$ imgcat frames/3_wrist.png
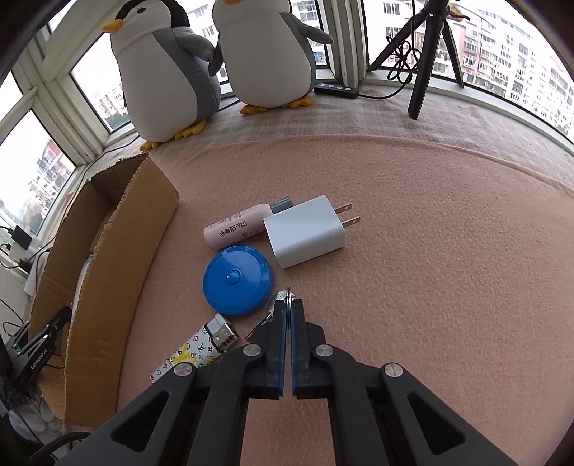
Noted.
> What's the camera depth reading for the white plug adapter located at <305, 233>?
13.8cm, roughly.
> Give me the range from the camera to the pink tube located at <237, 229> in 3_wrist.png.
That's 15.9cm.
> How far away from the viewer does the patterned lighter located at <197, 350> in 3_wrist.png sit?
12.7cm.
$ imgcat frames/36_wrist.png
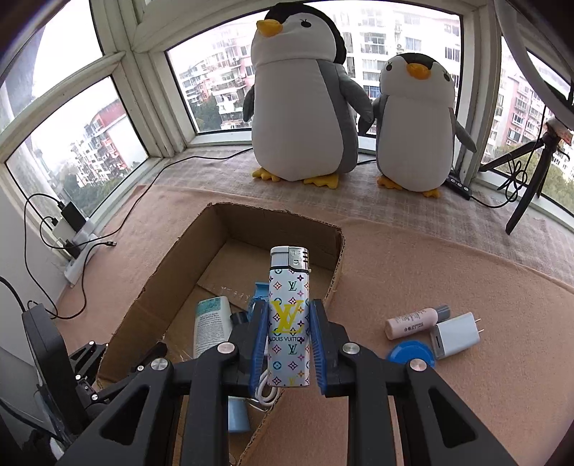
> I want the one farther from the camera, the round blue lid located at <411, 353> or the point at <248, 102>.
Farther: the point at <248, 102>
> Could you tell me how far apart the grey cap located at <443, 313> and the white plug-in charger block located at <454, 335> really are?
It's about 2.8cm.
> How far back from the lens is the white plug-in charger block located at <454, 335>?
Roughly 15.2cm.
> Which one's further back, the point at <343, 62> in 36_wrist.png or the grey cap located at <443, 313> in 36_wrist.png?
The point at <343, 62> in 36_wrist.png sits farther back.
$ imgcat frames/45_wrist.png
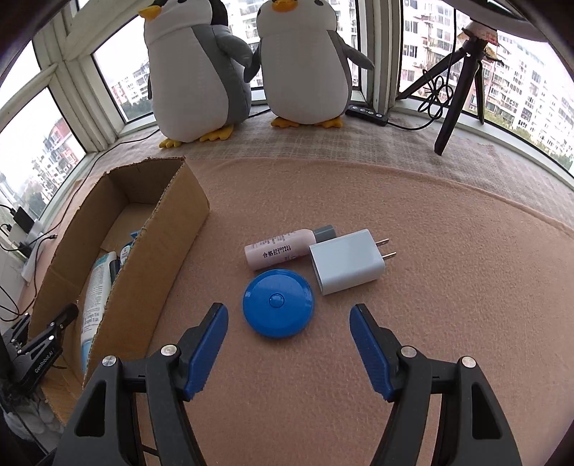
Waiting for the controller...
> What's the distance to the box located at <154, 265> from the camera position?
About 14.7cm from the camera.
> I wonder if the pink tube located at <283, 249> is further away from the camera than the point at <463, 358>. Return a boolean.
true
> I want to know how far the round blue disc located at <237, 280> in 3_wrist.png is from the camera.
About 14.2cm.
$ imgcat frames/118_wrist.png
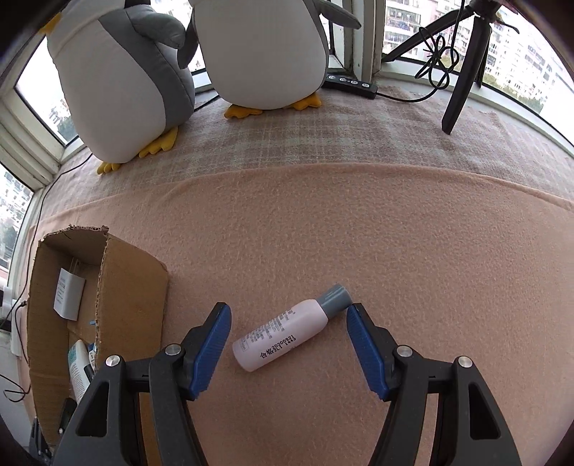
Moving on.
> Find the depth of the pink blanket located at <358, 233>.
Depth: 14.3cm.
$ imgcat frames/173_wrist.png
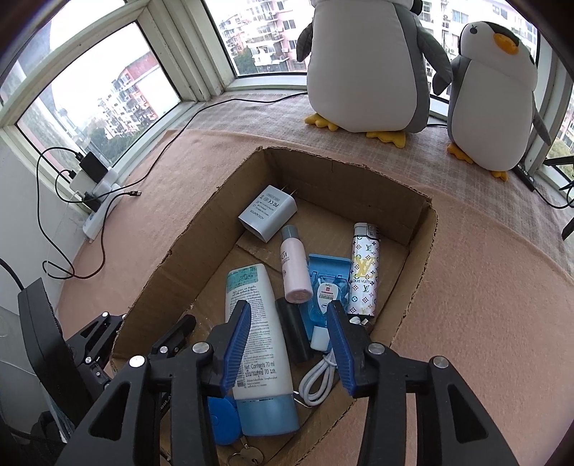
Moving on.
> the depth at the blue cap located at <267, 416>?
Somewhere near 11.7cm.
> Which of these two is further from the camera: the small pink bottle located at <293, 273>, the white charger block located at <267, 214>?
I think the white charger block.
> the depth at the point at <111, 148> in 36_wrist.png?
The camera is 40.9cm from the point at <111, 148> in 36_wrist.png.
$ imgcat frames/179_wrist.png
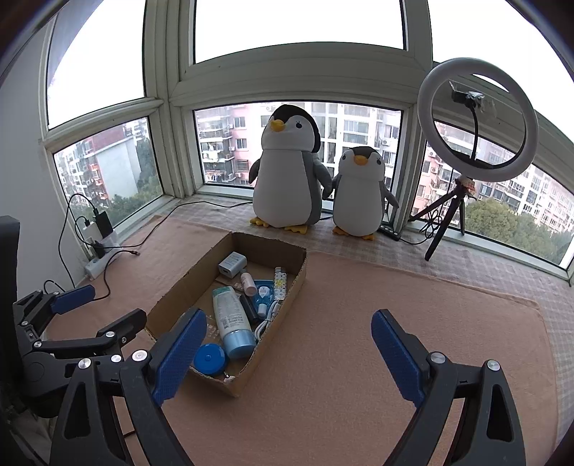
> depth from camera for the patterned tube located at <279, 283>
It's about 38.4cm away.
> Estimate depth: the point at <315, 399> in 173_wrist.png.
14.1cm.
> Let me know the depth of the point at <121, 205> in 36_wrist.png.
Its depth is about 44.2cm.
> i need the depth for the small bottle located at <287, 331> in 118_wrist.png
11.0cm from the camera.
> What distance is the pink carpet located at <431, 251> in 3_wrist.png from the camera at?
The depth is 13.6cm.
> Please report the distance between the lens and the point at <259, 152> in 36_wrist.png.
Depth: 34.3cm.
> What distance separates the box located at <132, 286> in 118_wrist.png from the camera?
It's 10.5cm away.
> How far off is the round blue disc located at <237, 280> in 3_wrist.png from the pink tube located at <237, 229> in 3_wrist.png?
Just about 3.8cm.
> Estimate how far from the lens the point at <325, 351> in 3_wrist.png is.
I'd estimate 7.7cm.
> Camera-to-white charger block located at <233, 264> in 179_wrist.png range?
40.9cm or so.
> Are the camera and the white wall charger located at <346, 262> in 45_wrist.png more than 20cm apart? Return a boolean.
false
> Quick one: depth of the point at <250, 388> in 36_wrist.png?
I'd estimate 6.3cm.
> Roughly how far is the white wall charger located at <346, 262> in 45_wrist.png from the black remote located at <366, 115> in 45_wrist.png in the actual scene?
They're about 26.2cm apart.
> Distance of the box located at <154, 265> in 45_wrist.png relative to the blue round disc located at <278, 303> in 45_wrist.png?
~9.8cm
